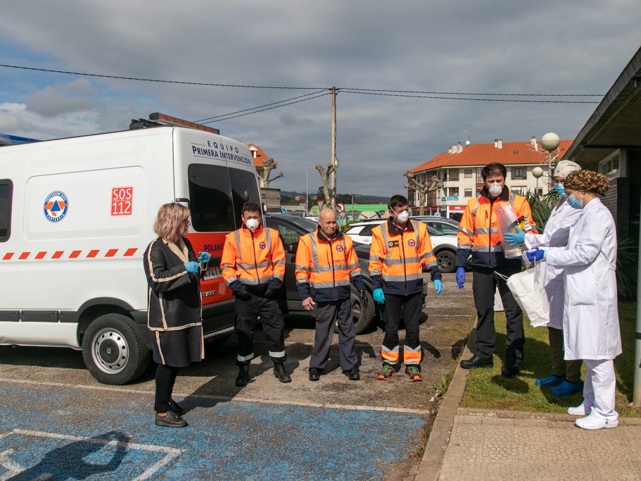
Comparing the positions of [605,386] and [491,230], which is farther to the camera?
[491,230]

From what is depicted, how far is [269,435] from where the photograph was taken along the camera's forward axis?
424 centimetres

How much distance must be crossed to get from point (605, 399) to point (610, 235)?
1.15 meters

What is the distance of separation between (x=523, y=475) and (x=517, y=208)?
2.73 metres

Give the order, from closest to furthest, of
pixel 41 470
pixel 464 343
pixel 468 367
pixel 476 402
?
pixel 41 470 < pixel 476 402 < pixel 468 367 < pixel 464 343

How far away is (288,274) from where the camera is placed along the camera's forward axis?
767 centimetres

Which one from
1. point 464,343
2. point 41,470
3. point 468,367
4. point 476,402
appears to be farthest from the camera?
point 464,343

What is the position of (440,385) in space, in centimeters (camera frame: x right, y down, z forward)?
(116, 140, 534)

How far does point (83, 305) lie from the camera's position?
557 cm

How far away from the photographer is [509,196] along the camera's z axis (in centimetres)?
537

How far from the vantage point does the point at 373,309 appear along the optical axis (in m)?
7.54

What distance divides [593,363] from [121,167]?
14.7 ft

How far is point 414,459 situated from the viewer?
379cm

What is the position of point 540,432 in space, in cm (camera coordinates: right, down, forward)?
(155, 135, 391)

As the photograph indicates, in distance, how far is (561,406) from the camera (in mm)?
4405

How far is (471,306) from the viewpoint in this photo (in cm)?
971

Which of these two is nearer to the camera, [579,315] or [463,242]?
[579,315]

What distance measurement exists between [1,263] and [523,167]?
77.4m

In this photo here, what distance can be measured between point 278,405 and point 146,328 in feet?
4.95

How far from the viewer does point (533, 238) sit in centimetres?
457

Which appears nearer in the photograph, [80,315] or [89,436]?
[89,436]

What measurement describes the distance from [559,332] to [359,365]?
2225 mm

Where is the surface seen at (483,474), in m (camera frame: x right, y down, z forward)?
(0.98, 1.41, 3.33)
